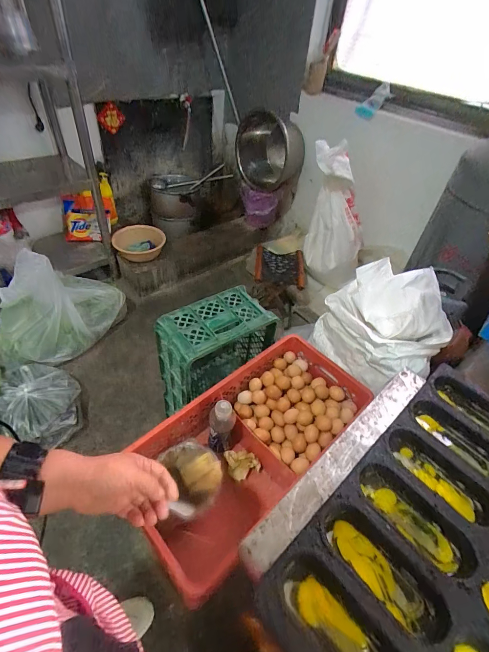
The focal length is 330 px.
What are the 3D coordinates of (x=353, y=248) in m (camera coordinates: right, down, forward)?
(0.588, -0.417, 1.756)

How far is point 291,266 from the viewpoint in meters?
1.73

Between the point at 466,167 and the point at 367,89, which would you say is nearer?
the point at 466,167

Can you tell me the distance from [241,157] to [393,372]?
1.89 meters

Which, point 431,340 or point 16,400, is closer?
point 431,340

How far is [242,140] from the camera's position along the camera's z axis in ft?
7.00

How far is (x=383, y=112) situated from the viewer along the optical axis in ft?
5.83

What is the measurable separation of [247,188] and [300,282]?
782 mm

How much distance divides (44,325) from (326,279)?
143.0 cm

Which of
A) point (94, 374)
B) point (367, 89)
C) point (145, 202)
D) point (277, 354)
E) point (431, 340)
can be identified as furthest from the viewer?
point (145, 202)

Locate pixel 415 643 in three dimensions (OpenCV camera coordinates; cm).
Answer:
(21.7, 40.3, 41.5)

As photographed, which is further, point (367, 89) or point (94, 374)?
point (367, 89)

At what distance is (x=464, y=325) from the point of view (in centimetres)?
121.0

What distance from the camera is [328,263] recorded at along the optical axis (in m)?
1.78

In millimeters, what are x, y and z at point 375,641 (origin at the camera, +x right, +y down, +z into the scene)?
(166, 402, 416)

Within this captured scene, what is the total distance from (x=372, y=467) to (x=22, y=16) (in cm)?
167.6

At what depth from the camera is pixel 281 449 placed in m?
0.92

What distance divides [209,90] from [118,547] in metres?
2.74

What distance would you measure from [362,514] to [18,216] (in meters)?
1.97

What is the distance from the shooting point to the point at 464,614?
17.21 inches

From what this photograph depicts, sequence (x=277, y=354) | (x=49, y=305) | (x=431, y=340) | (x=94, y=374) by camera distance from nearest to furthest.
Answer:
(x=431, y=340) → (x=277, y=354) → (x=49, y=305) → (x=94, y=374)

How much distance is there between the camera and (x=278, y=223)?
91.36 inches

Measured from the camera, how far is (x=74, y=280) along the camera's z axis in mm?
1663
